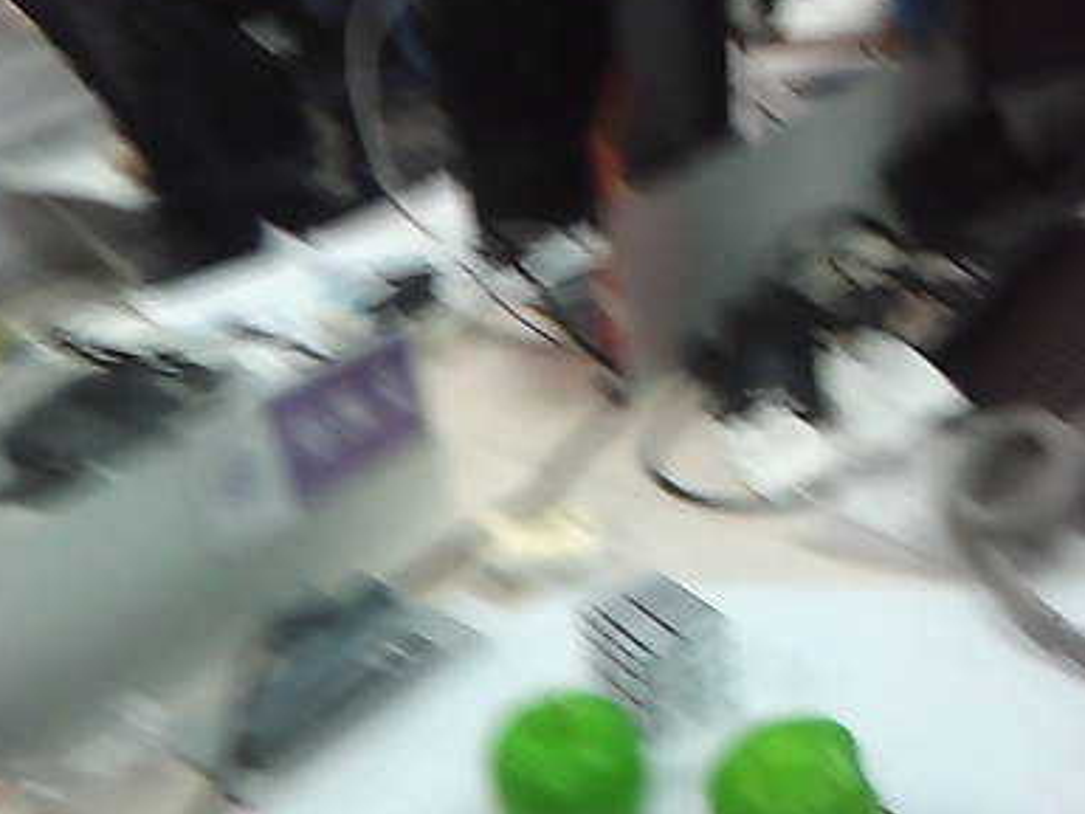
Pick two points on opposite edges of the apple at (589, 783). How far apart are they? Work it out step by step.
Actual size: about 6.8 cm
Edge pixels: (497, 783), (643, 783)
Size in pixels = 643 - 497 = 146 px
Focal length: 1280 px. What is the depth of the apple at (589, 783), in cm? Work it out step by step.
Distance = focal length * actual size / size in pixels = 1280 * 6.8 / 146 = 59.6 cm
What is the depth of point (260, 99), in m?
2.338
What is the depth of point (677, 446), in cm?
95.7
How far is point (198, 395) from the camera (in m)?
0.983
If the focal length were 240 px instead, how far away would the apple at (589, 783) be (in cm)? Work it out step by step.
Distance = focal length * actual size / size in pixels = 240 * 6.8 / 146 = 11.2 cm
